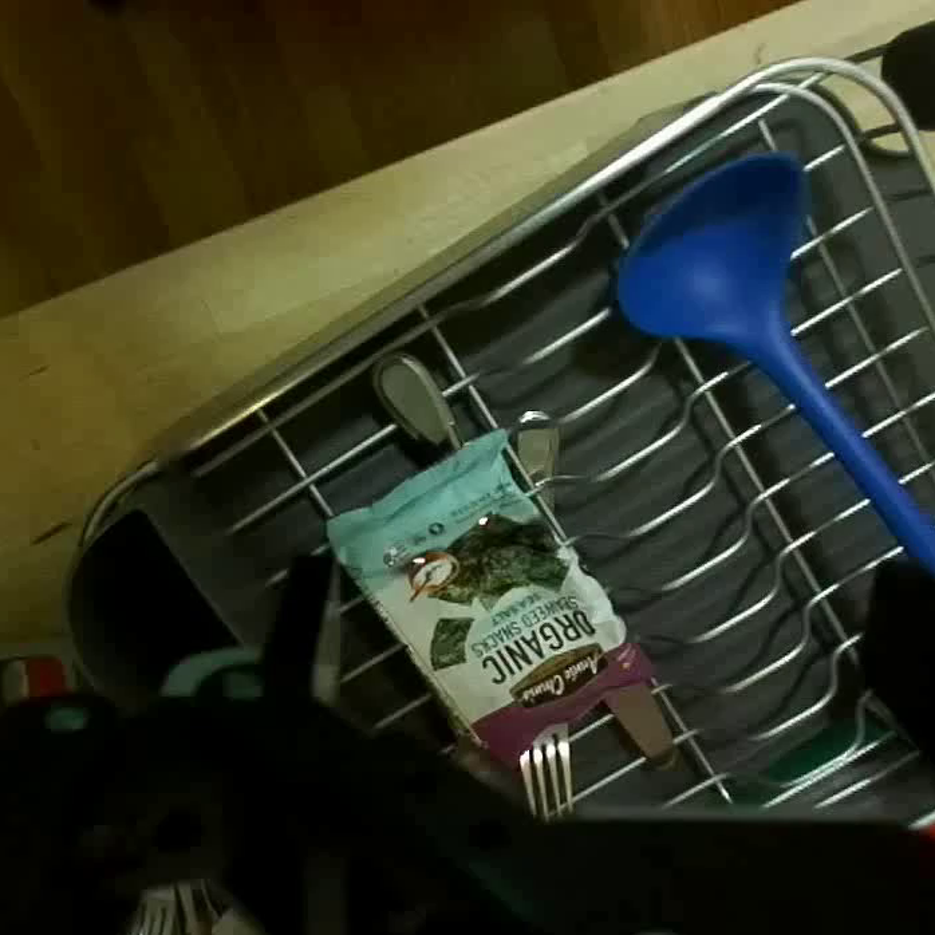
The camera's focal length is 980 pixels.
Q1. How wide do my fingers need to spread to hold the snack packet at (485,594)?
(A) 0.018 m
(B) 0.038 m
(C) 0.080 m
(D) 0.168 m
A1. C

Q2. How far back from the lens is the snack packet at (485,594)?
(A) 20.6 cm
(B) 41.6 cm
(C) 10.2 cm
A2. B

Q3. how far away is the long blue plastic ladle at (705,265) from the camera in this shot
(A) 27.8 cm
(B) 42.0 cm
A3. B

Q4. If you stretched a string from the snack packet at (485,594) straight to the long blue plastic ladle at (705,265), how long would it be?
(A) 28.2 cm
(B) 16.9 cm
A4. B

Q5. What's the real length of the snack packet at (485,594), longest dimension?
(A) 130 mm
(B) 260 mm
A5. A

